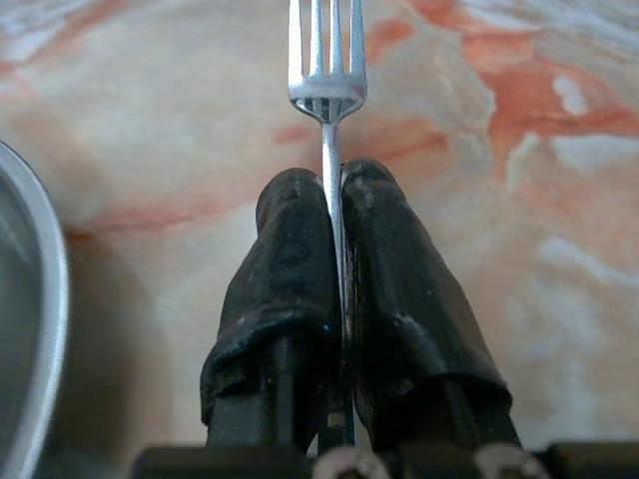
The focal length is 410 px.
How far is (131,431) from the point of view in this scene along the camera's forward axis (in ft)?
0.333

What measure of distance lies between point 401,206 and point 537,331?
67 mm

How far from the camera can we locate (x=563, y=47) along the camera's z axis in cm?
19.3

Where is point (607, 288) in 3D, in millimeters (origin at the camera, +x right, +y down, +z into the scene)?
(89, 16, 123)

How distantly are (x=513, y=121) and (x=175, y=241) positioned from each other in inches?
5.52

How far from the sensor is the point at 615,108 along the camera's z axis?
0.168m

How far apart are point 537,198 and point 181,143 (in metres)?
0.137

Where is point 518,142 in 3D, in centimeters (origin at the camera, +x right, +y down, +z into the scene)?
(7.9, -3.7, 15.8)

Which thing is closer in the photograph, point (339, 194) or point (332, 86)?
point (339, 194)

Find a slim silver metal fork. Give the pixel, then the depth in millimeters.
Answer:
[327,74], 131 millimeters

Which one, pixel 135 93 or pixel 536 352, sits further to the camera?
pixel 135 93

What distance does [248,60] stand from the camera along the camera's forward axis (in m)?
0.194

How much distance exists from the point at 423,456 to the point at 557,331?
83 mm

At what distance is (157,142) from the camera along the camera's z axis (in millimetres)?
165

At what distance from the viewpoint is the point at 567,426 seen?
4.06 inches

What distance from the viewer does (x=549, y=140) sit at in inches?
6.24

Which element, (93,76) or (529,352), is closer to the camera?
(529,352)

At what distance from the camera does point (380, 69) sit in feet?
0.609
